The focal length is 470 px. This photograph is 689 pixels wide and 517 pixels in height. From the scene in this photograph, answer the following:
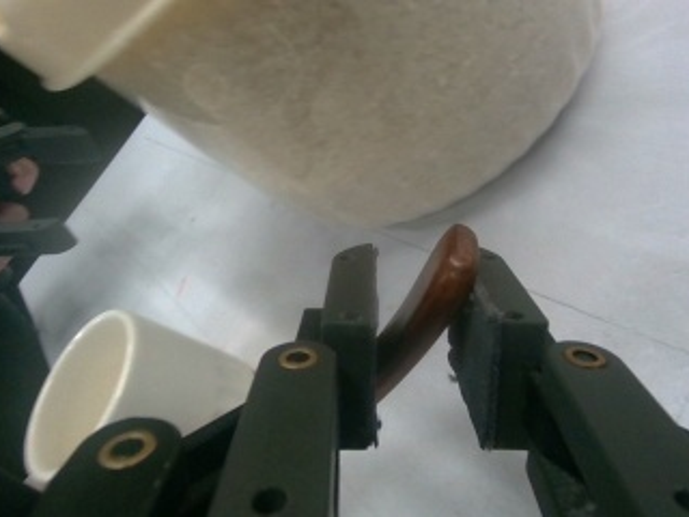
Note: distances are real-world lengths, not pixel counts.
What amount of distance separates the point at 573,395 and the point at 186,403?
0.496ft

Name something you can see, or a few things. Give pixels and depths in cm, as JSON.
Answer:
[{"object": "rice container", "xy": [369, 98], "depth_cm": 13.3}]

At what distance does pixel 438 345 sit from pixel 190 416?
96mm

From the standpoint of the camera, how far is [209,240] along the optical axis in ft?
1.033

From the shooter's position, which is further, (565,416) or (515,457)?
(515,457)

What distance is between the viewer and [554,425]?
6.6cm

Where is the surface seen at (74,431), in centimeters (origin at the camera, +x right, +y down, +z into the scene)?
(-10.7, 6.9, 19.2)

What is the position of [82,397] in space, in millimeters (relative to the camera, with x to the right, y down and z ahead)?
(-108, 58, 200)

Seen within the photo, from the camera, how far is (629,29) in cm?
18.3

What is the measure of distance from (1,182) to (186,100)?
0.843 feet

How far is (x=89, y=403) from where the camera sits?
0.660ft

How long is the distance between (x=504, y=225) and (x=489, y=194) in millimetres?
17

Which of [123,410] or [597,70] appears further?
[597,70]

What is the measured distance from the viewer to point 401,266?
7.94 inches

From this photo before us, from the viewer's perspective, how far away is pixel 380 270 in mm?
209

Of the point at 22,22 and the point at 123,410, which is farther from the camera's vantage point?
the point at 123,410

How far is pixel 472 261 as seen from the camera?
90 millimetres

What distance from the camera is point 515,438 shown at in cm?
7.8
